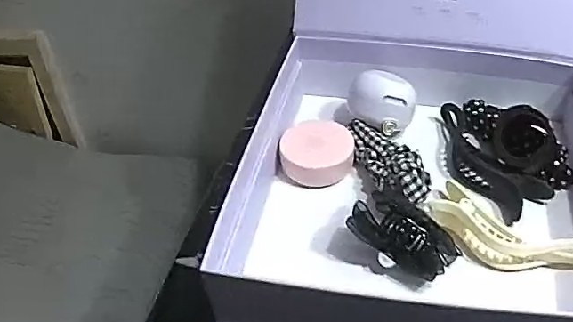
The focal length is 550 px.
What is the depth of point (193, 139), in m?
0.847
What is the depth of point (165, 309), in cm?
30.8
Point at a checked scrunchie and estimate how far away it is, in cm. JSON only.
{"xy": [393, 168], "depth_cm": 33.9}
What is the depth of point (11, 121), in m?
0.868
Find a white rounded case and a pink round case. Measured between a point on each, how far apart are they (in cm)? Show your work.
White rounded case: at (382, 97), depth: about 37.0 cm
Pink round case: at (318, 155), depth: about 35.9 cm
Offset in the image plane: about 6.0 cm
Depth offset = 37.0 - 35.9 = 1.1 cm
Straight-line distance = sqrt(offset in the image plane^2 + depth offset^2) = sqrt(6.0^2 + 1.1^2) = 6.1 cm
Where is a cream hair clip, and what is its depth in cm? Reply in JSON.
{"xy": [509, 244], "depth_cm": 30.6}
